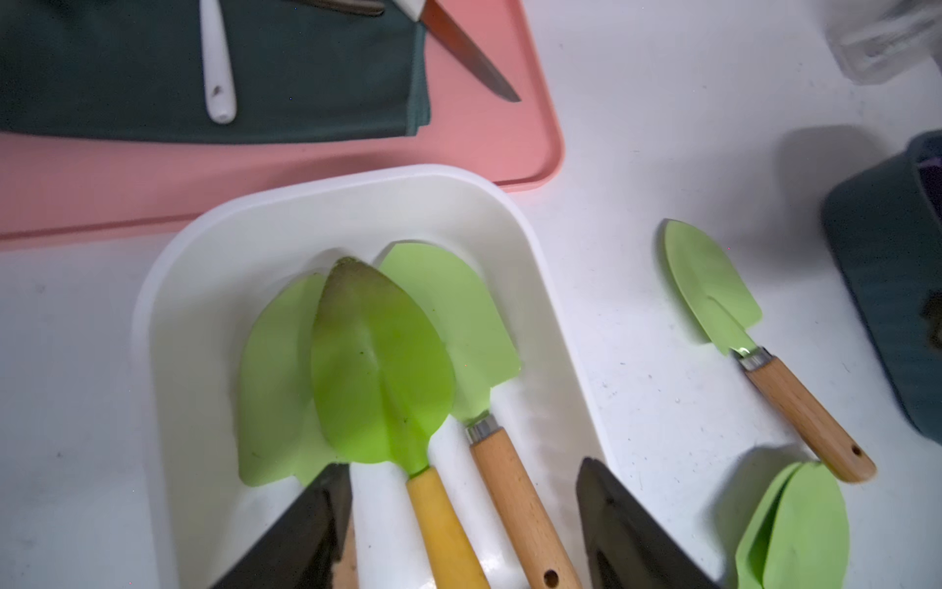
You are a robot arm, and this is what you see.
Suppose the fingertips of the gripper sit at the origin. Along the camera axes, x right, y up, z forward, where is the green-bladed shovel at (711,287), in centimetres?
[19.3, 5.1, 16.3]

